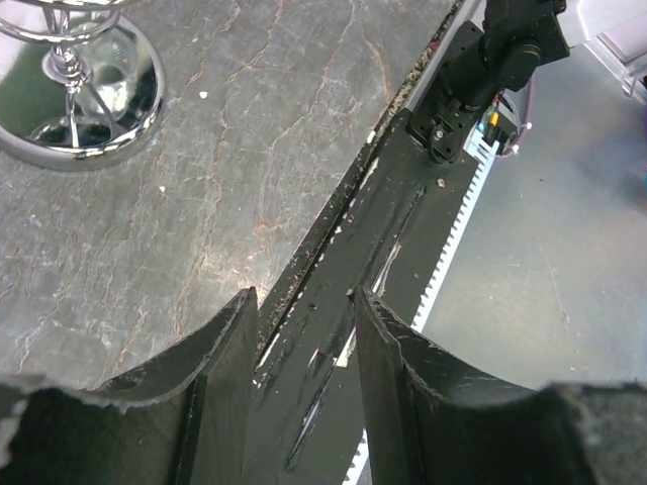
Identify whichever of the spot at pixel (x=71, y=355) and the spot at pixel (x=375, y=35) lies farther from the camera. the spot at pixel (x=375, y=35)
Identify whichever of the spot at pixel (x=129, y=367) and the spot at pixel (x=200, y=84) lies farther from the camera. the spot at pixel (x=200, y=84)
Identify whichever of the spot at pixel (x=382, y=411) and the spot at pixel (x=38, y=248) lies farther from the camera. the spot at pixel (x=38, y=248)
